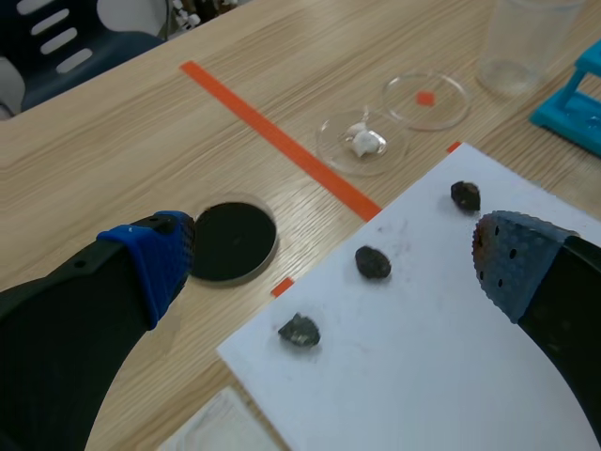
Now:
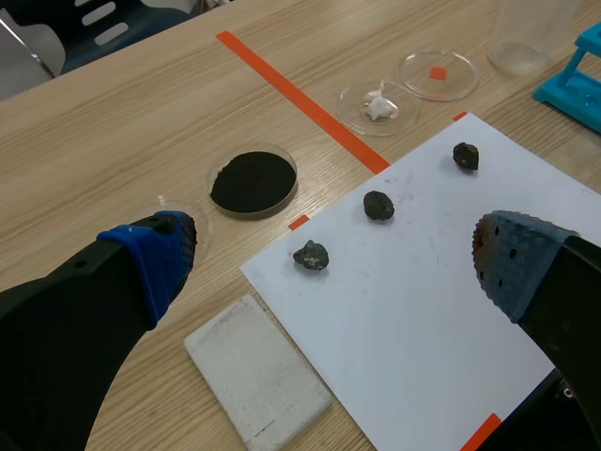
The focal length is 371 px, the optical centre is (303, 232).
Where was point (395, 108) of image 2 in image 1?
[382, 142]
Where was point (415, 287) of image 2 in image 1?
[422, 361]
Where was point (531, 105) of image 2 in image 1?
[528, 130]
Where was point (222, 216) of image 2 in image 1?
[192, 285]
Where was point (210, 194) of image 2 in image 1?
hidden
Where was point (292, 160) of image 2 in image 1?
[270, 210]
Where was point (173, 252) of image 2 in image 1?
on the gripper
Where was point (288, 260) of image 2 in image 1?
[273, 336]
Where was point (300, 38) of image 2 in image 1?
[273, 65]
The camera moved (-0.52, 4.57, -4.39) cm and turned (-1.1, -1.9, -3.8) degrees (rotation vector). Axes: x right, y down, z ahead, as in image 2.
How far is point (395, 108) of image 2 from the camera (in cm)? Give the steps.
Same point in image 1: (382, 142)
Lens distortion: small
Corrected for the turn = (382, 142) rotated by (1.1, 1.9, 3.8) degrees = (401, 140)
Disparity in y = 140 - 108 = 32 px
Pixels from centre = 140 - 232 = -92 px
Depth = (focal length × move down - pixels from centre × move ahead) / disparity = (371 × 4.57 - (-92) × (-4.39)) / 32 = (1695.47 - 403.88) / 32 = 1291.59 / 32 = 40.4 cm
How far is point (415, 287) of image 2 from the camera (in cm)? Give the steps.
Same point in image 1: (422, 361)
Lens distortion: small
Corrected for the turn = (422, 361) rotated by (1.1, 1.9, 3.8) degrees = (426, 362)
Disparity in y = 362 - 287 = 75 px
Pixels from centre = 362 - 232 = 130 px
Depth = (focal length × move down - pixels from centre × move ahead) / disparity = (371 × 4.57 - 130 × (-4.39)) / 75 = (1695.47 - (-570.7)) / 75 = 2266.17 / 75 = 30.2 cm
